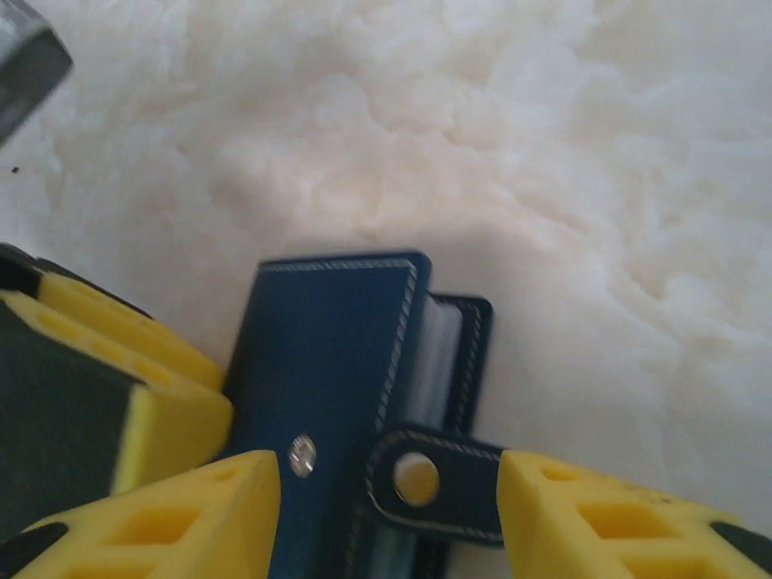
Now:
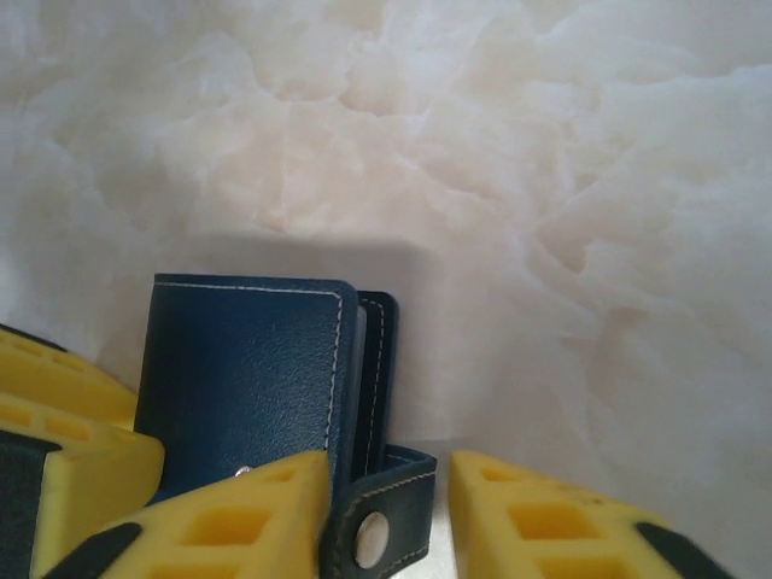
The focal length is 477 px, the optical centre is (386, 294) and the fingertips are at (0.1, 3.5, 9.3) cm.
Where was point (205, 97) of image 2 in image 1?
[320, 124]
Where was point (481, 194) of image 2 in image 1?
[570, 224]
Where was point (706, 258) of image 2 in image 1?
out of view
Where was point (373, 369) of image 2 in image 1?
[463, 366]
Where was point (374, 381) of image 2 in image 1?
[464, 379]
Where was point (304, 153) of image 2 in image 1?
[405, 176]
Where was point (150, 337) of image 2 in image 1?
[244, 319]
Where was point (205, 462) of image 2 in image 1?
[270, 427]
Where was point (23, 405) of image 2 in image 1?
[117, 347]
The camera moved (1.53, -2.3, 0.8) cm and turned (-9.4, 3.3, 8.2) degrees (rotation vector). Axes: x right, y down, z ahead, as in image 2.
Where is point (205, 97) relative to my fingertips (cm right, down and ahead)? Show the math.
Match in image 1: (320, 124)
Lens distortion: small
With the camera's turn undone = (320, 124) rotated by (9.4, -3.3, -8.2) degrees = (254, 42)
Parallax in y = 42 - 97 = -55 px
Pixels from centre = 42 - 294 = -252 px
Depth = (focal length * move down - pixels from centre * move ahead) / parallax = (477 * (-2.3) - (-252) * 0.8) / (-55) = (-1097.1 - (-201.6)) / (-55) = -895.5 / (-55) = 16.3 cm
Right of the camera = (x - centre x) * depth / focal length = (205 - 386) * 16.3 / 477 = -6.2 cm
Down from the camera = (y - centre y) * depth / focal length = (97 - 294) * 16.3 / 477 = -6.7 cm
From the fingertips = (right, down, depth) - fingertips = (-6.2, -6.7, 16.3) - (0.1, 3.5, 9.3) = (-6.3, -10.2, 7.0) cm
Between the fingers? no
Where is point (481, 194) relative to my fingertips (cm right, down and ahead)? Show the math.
Match in image 1: (570, 224)
Lens distortion: small
With the camera's turn undone = (570, 224) rotated by (9.4, -3.3, -8.2) degrees = (529, 119)
Parallax in y = 119 - 194 = -75 px
Pixels from centre = 119 - 294 = -175 px
Depth = (focal length * move down - pixels from centre * move ahead) / parallax = (477 * (-2.3) - (-175) * 0.8) / (-75) = (-1097.1 - (-140)) / (-75) = -957.1 / (-75) = 12.8 cm
Right of the camera = (x - centre x) * depth / focal length = (481 - 386) * 12.8 / 477 = 2.5 cm
Down from the camera = (y - centre y) * depth / focal length = (194 - 294) * 12.8 / 477 = -2.7 cm
From the fingertips = (right, down, depth) - fingertips = (2.5, -2.7, 12.8) - (0.1, 3.5, 9.3) = (2.4, -6.2, 3.5) cm
Between the fingers? no
